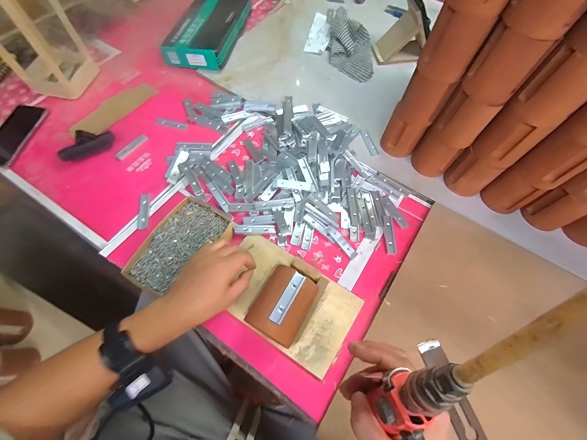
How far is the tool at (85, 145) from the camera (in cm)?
59.2
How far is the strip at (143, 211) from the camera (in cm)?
54.8
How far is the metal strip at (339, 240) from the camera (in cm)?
54.2
